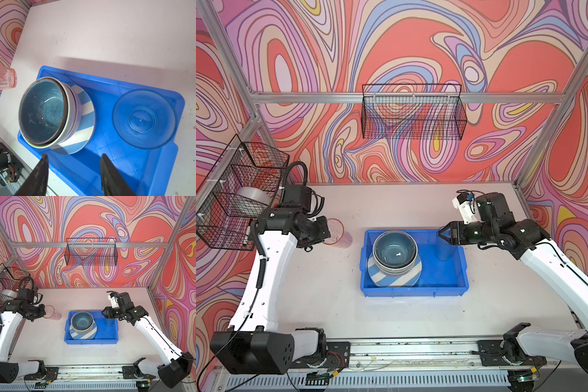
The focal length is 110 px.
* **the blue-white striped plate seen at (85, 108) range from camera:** 31.5 cm
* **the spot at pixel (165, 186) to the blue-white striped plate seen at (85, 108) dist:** 20.9 cm
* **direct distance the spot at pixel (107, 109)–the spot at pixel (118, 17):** 29.5 cm
